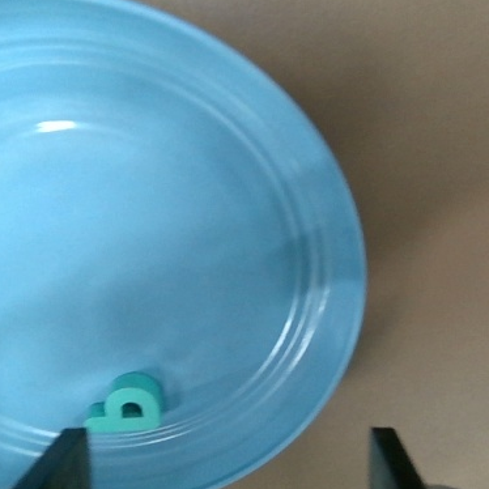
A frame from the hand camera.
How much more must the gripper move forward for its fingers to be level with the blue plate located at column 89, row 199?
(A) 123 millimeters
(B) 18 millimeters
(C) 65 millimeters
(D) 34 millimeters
(B) 18 millimeters
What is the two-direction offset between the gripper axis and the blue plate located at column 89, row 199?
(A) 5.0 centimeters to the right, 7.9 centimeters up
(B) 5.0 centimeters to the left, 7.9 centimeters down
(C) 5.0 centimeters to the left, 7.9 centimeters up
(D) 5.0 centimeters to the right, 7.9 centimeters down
(C) 5.0 centimeters to the left, 7.9 centimeters up
